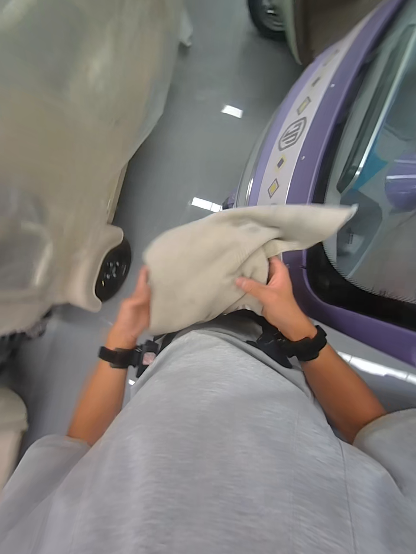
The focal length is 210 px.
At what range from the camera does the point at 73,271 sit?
917 mm

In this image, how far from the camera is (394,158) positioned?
1.679 ft

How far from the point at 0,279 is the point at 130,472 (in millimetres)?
722

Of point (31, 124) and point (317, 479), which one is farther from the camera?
point (31, 124)

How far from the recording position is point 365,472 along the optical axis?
172 millimetres

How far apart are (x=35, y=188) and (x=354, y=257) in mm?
986

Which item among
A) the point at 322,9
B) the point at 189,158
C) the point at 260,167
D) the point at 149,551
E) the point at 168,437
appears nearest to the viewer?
the point at 149,551

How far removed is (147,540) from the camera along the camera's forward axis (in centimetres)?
14.2

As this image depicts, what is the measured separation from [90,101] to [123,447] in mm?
1042

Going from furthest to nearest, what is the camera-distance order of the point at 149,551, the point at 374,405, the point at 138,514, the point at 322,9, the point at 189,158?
the point at 189,158 > the point at 322,9 > the point at 374,405 > the point at 138,514 > the point at 149,551

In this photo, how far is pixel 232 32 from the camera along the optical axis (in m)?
1.82

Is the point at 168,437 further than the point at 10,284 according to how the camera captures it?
No

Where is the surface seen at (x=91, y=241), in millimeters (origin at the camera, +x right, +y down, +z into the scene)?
(-518, -156, 952)

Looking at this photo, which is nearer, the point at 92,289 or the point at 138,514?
the point at 138,514

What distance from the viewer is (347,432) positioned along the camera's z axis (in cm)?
32.5

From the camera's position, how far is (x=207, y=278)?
13.22 inches

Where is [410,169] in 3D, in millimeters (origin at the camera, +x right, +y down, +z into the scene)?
(471, -251, 497)

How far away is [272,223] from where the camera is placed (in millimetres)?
311

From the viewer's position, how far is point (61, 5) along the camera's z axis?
23.38 inches

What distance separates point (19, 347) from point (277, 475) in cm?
173.3

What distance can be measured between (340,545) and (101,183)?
3.739 feet

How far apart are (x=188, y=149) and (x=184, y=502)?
107.06 inches

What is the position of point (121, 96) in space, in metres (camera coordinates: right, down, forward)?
(-0.368, -0.764, 0.907)
